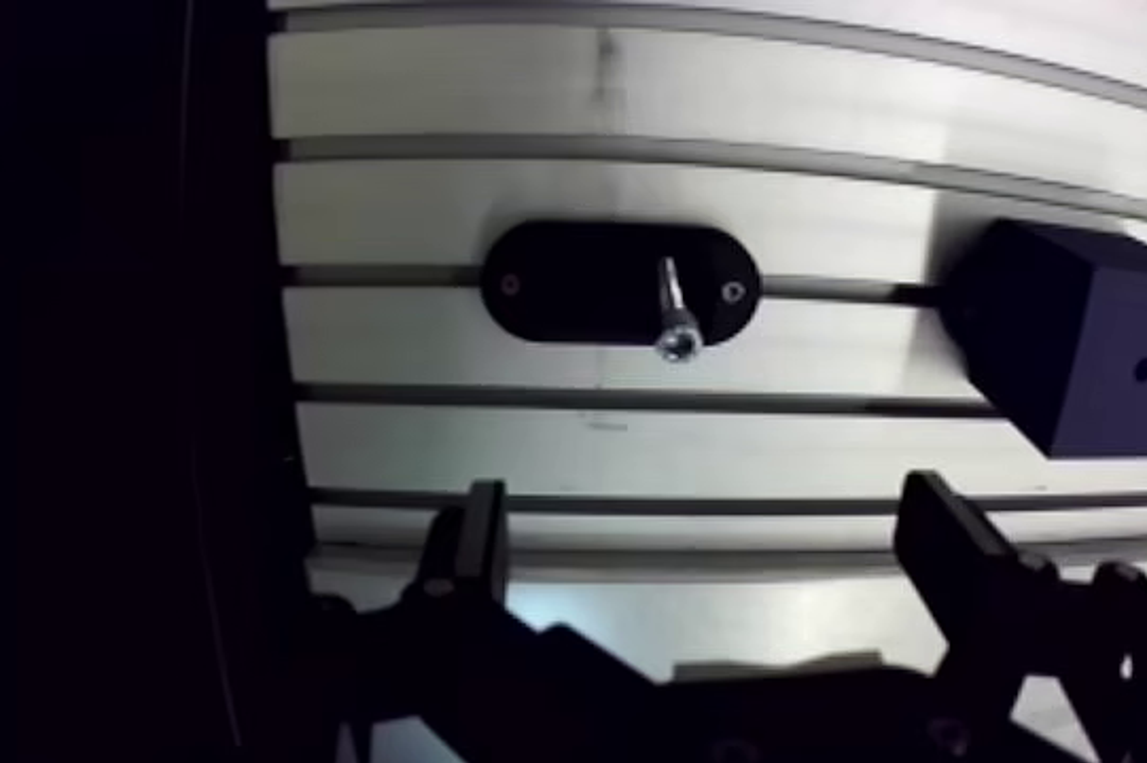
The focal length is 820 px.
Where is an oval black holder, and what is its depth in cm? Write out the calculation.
Position in the image: (571, 289)
Edge pixels: (482, 279), (759, 288)
Apparent size = √((759 − 482)² + (288 − 279)²) = 277 px
Physical size ≈ 10.3 cm
Depth = focal length × physical size / apparent size = 820 × 10.3 / 277 = 30.5 cm
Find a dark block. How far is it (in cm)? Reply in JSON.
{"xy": [1080, 316], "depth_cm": 24.0}
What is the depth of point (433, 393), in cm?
33.2
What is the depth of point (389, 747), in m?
0.397
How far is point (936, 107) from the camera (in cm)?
27.6
